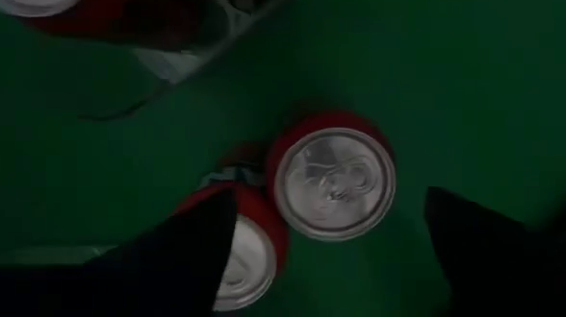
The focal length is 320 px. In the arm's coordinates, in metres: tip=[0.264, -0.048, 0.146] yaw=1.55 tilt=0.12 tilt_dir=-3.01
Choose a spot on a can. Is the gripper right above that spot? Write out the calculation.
Can: at (329, 167)
Where the gripper would land: (319, 168)
Gap right in the picture ≈ 0.005 m
Gap up in the picture ≈ 0.001 m
Picture right, in the arm's axes = (cos(yaw), sin(yaw)) = (cos(1.55), sin(1.55)) = (0.021, 1.000)
Picture up, in the arm's axes = (-sin(yaw), cos(yaw)) = (-1.000, 0.021)
Move = gap right × picture right + gap up × picture up = 0.005 × (0.021, 1.000) + 0.001 × (-1.000, 0.021) = (-0.001, 0.005) m
Goal = tip + move = (0.264, -0.048) + (-0.001, 0.005) = (0.263, -0.043) m
Length of the move = √((-0.001)² + 0.005²) = 0.005 m
Lined up (within 0.02 m)? 0.005 < 0.02, so yes
